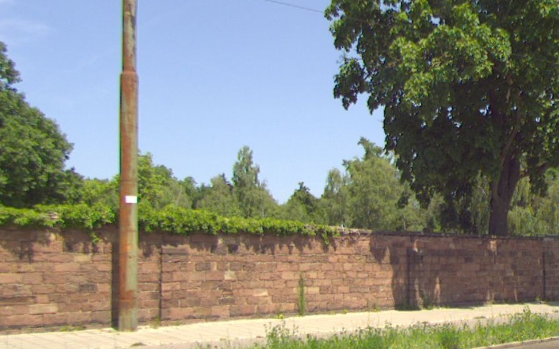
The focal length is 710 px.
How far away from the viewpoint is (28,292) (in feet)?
43.9

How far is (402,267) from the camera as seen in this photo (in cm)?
1843

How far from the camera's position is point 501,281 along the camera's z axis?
20.6 metres

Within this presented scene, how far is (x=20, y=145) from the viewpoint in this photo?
162 feet

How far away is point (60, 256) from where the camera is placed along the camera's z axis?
45.2ft

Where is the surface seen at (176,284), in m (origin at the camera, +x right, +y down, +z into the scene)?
(-2.01, 2.13, 14.79)

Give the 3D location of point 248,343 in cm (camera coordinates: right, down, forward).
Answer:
(-48, 266, 1175)

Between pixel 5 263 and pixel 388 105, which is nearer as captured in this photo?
pixel 5 263

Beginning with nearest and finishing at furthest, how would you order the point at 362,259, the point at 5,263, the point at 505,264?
the point at 5,263
the point at 362,259
the point at 505,264

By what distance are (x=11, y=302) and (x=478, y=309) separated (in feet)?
36.4

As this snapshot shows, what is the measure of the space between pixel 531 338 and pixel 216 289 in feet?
22.0

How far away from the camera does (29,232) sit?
44.3ft

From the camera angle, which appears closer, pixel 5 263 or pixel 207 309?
pixel 5 263

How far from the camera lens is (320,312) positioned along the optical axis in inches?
660

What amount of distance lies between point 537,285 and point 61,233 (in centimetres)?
1453

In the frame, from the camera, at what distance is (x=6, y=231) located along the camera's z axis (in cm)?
1333

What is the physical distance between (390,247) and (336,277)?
192 cm

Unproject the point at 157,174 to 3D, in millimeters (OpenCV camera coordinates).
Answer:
(-12870, 139, 82597)

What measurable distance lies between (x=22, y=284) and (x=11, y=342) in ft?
5.19

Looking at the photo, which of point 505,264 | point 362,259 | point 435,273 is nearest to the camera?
point 362,259

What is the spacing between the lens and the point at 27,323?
1333 cm

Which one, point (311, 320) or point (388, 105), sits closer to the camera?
point (311, 320)

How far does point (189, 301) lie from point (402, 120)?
28.1 feet
